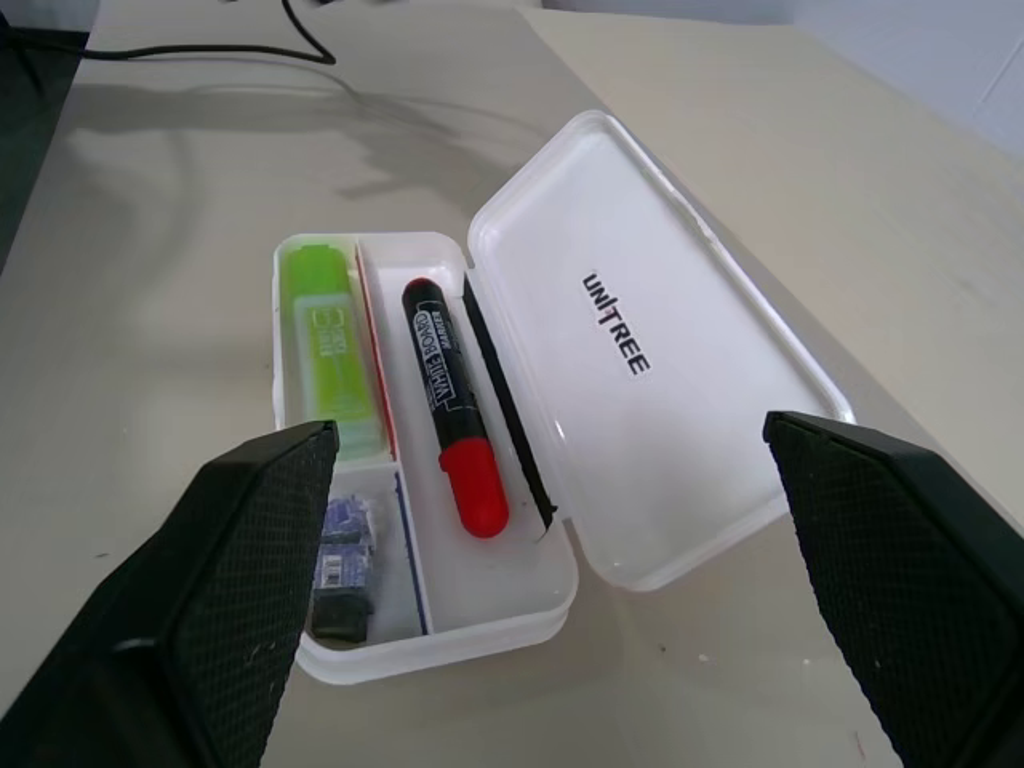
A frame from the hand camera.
> In this picture, how far from the camera is the red marker at <447, 408>?
A: 238 millimeters
B: 114 millimeters
C: 494 millimeters
D: 55 millimeters
A
> Hey, how wide's the red marker at <447, 408>?
A: 27 millimeters
B: 16 millimeters
B
> How far apart are the red marker at <447, 408> and the lime-green marker at <330, 343> in real space, point to point?
A: 103 millimeters
B: 52 millimeters
B
